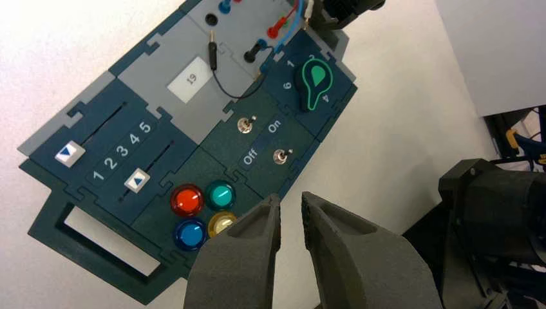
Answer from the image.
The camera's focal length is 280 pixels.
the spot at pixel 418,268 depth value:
7 cm
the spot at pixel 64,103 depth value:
30 cm
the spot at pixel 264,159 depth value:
32 cm
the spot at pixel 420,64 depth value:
56 cm
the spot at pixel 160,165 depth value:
28 cm
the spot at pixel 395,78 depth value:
52 cm
